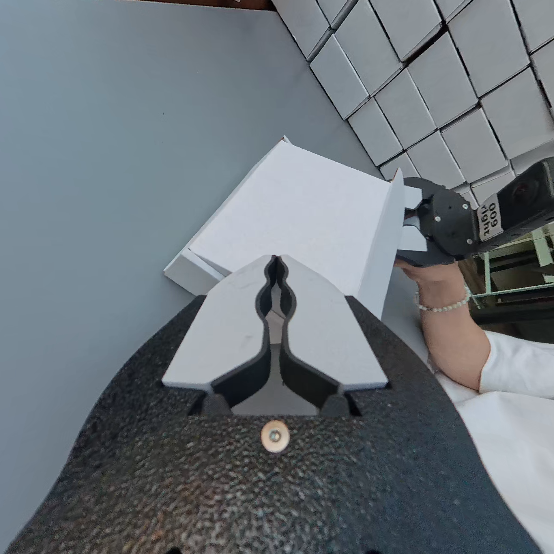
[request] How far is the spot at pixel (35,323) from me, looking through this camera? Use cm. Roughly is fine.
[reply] 13 cm
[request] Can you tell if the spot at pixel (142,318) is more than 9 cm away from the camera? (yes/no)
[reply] yes
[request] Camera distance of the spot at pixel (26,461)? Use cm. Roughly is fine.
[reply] 11 cm
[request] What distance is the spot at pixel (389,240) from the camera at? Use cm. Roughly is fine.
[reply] 19 cm
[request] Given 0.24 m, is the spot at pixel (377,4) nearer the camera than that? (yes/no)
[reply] no
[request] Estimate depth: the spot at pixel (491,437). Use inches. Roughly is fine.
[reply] 13 in
